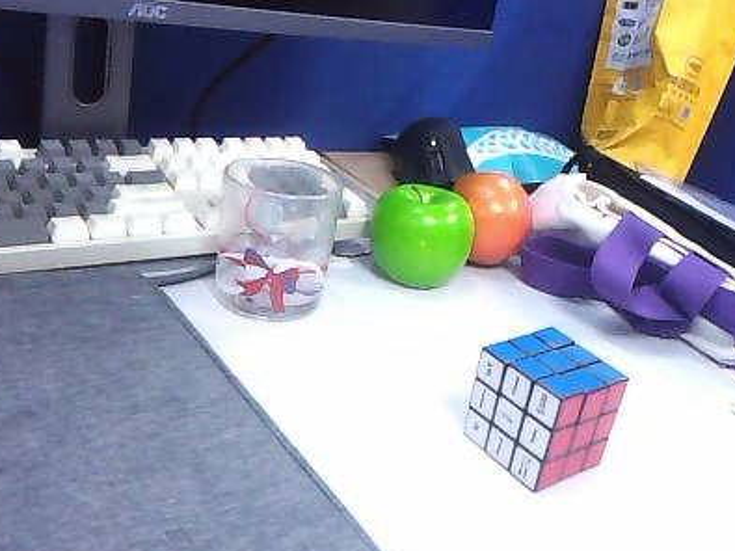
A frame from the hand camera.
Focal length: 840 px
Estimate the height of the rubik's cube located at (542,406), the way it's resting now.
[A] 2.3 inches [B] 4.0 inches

[A]

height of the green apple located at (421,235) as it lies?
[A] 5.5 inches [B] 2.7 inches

[B]

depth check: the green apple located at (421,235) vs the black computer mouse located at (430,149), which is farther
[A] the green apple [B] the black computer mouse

[B]

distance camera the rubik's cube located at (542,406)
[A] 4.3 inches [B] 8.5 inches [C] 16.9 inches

[C]

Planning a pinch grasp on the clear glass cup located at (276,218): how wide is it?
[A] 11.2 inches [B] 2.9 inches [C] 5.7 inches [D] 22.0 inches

[B]

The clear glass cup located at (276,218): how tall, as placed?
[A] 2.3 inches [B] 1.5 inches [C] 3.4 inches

[C]

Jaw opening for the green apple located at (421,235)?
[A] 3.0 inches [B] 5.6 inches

[A]

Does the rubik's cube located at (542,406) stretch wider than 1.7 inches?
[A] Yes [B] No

[A]

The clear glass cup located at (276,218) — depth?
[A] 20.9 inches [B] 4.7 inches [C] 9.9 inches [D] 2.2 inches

[A]

